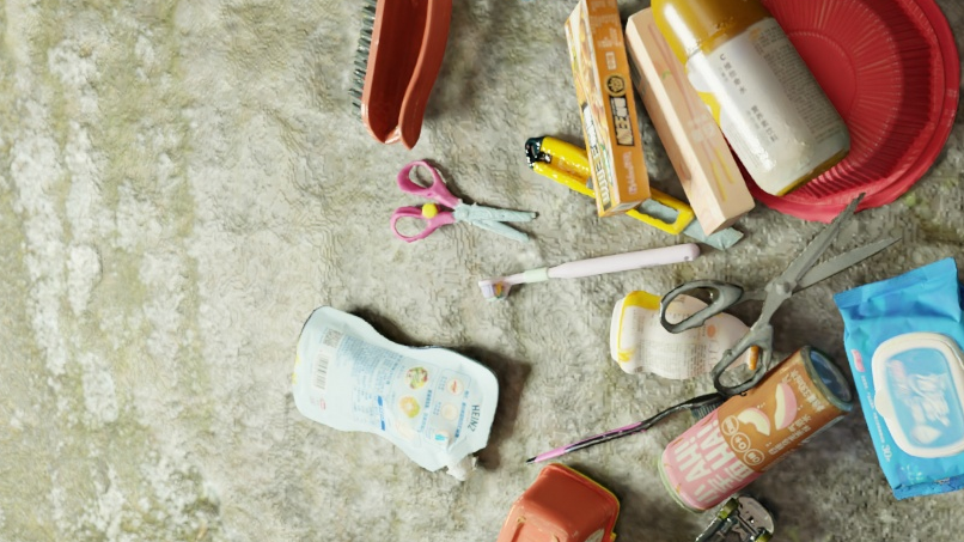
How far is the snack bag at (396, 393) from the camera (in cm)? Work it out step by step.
Edge pixels: (295, 356), (491, 427)
Real size across the line of sight: about 17.9 cm
Size in pixels = sqrt((491 - 295)^2 + (427 - 356)^2) = 208 px
Focal length: about 1100 px
Distance = focal length * real size / size in pixels = 1100 * 17.9 / 208 = 94.7 cm
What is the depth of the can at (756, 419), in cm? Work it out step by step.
Edge pixels: (669, 490), (840, 368)
Real size across the line of sight: about 15.3 cm
Size in pixels = sqrt((840 - 669)^2 + (490 - 368)^2) = 210 px
Distance = focal length * real size / size in pixels = 1100 * 15.3 / 210 = 80.1 cm
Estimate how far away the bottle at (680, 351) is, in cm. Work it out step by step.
Edge pixels: (612, 314), (747, 331)
Real size across the line of sight: about 10.1 cm
Size in pixels = sqrt((747 - 612)^2 + (331 - 314)^2) = 136 px
Distance = focal length * real size / size in pixels = 1100 * 10.1 / 136 = 81.7 cm
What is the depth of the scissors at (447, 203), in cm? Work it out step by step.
Edge pixels: (390, 216), (537, 216)
Real size across the line of sight: about 12.1 cm
Size in pixels = 537 - 390 = 147 px
Distance = focal length * real size / size in pixels = 1100 * 12.1 / 147 = 90.5 cm
